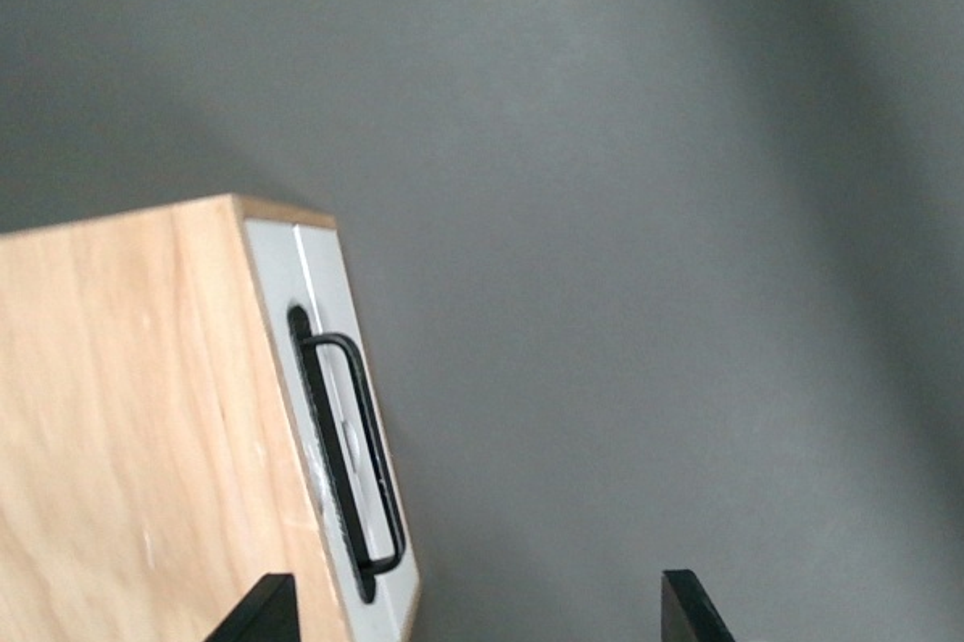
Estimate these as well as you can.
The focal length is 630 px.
Should the hand be moved left or right to match up with the handle at (307, 344)?
Answer:
Left.
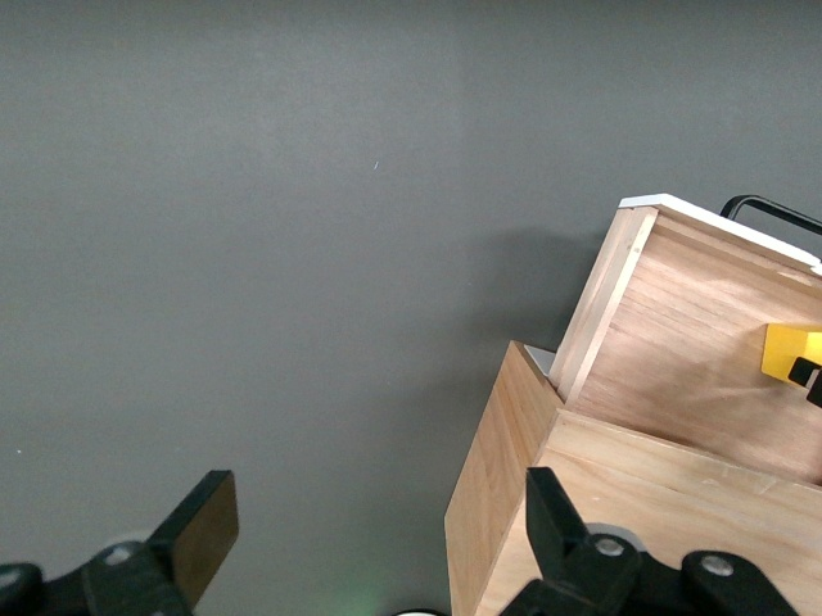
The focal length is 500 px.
Should the hand be moved left or right to match up with the handle at (754, 202)?
Answer:
Right.
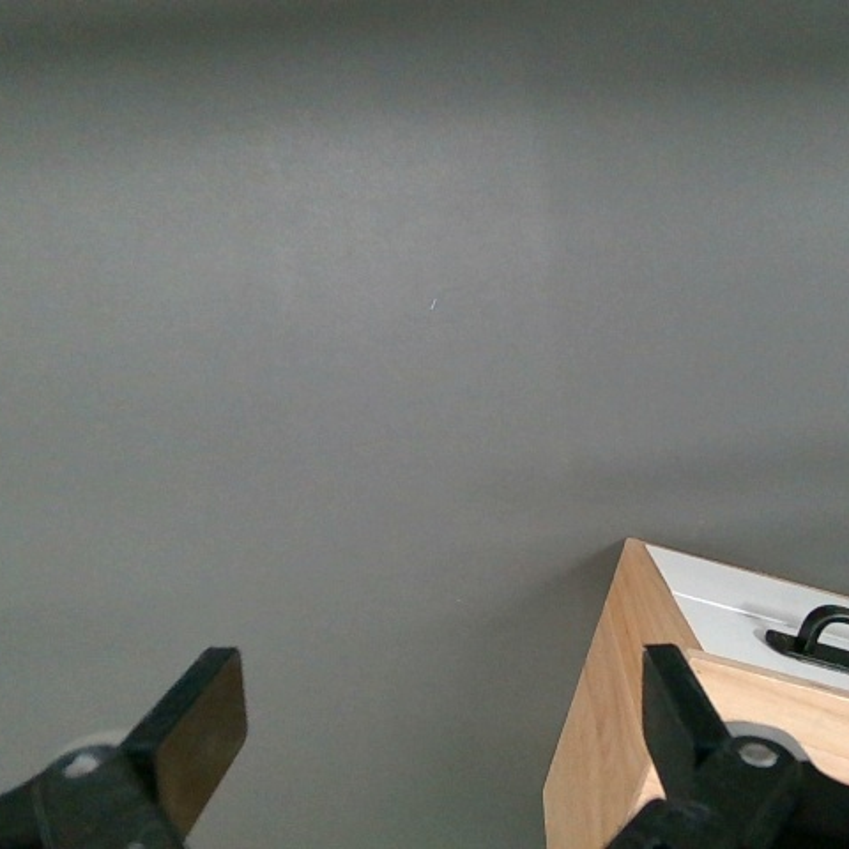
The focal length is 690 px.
Should the hand be moved left or right to match up with the handle at (830, 614)?
Answer:
Right.
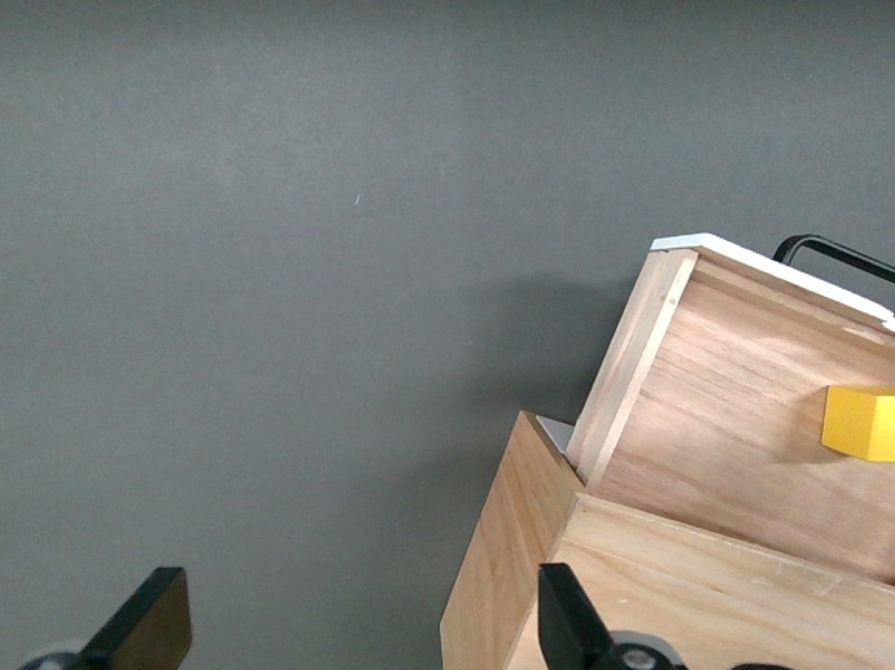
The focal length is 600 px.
Should the hand be moved left or right to match up with the yellow block at (858, 421)?
Answer:
Right.
